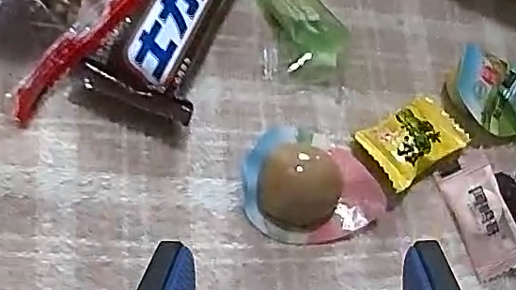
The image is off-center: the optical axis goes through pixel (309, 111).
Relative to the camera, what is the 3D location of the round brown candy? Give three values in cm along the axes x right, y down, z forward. -0.1, 2.6, 18.2
